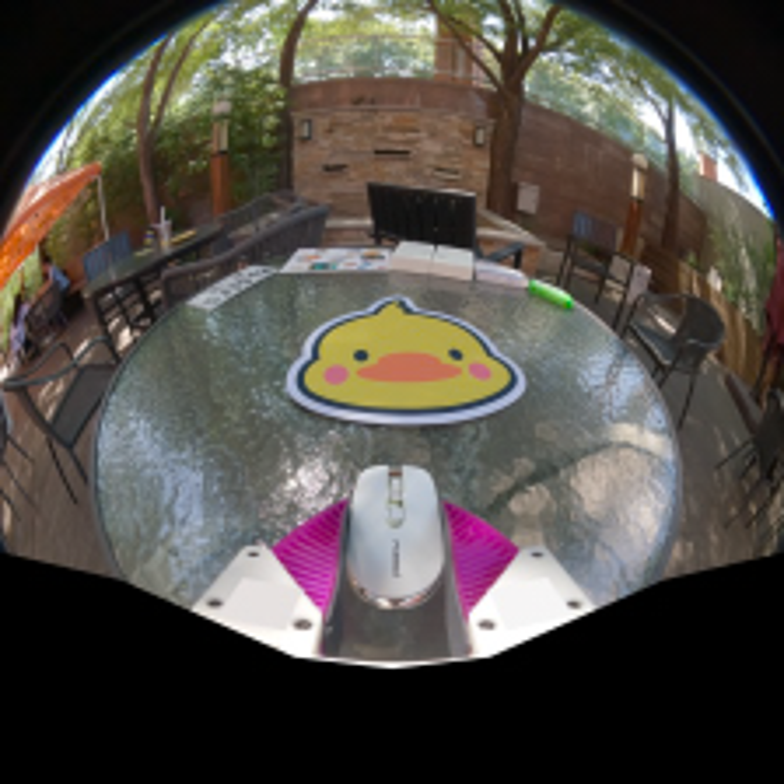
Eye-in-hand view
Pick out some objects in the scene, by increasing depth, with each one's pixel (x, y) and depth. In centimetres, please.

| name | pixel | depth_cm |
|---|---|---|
| yellow duck mouse pad | [390, 362] | 32.4 |
| green marker | [540, 288] | 49.9 |
| black metal chair | [183, 281] | 72.7 |
| black metal chair | [299, 229] | 76.5 |
| black metal chair | [418, 215] | 96.8 |
| black metal chair | [596, 267] | 193.9 |

